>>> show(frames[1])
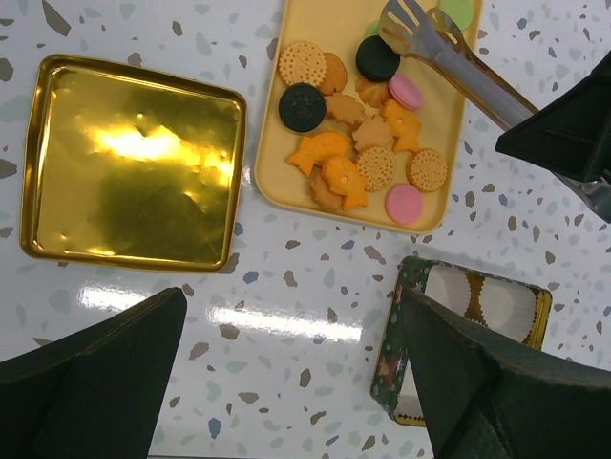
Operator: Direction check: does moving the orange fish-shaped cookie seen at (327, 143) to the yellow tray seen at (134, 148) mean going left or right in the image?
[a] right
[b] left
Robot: [b] left
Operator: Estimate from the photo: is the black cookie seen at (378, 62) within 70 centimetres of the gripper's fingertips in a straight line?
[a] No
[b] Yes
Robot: [b] Yes
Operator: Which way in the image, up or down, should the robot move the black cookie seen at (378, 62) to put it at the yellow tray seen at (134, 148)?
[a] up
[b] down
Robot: [b] down
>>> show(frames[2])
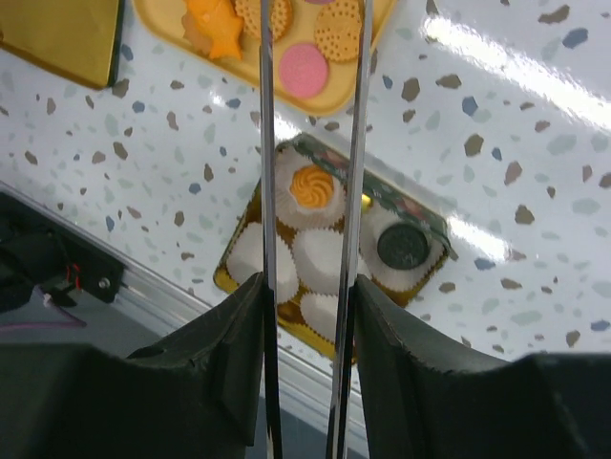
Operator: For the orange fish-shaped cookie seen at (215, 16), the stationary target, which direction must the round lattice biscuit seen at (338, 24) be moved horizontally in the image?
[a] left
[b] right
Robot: [a] left
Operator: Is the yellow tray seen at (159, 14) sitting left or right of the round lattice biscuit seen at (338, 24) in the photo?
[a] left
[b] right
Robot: [a] left
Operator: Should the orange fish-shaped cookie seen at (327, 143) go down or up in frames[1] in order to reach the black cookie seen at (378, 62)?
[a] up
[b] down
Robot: [a] up
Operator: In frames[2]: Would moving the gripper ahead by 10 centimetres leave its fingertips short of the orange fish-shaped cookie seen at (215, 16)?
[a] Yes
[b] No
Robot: [a] Yes
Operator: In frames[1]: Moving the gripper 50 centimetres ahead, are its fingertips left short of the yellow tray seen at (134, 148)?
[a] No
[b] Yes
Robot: [a] No
